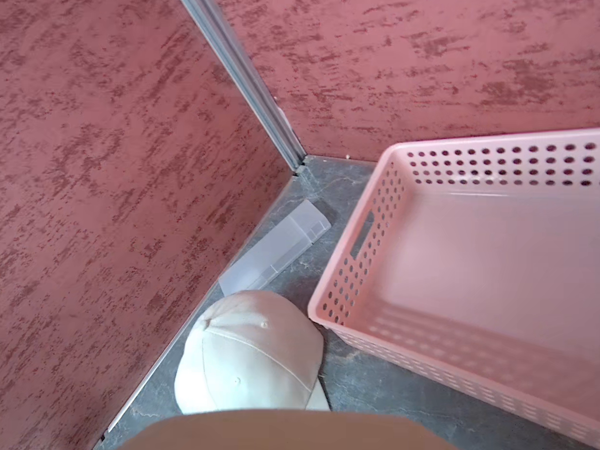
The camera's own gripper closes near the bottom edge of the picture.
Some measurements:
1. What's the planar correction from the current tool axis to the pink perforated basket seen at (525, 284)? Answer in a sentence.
In the gripper frame, pointing the fingers straight at the pink perforated basket seen at (525, 284) calls for a shift of 0.252 m to the right and 0.086 m down.
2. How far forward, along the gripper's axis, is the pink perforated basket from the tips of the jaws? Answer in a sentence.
To be level with the pink perforated basket, the gripper must still advance 0.229 m.
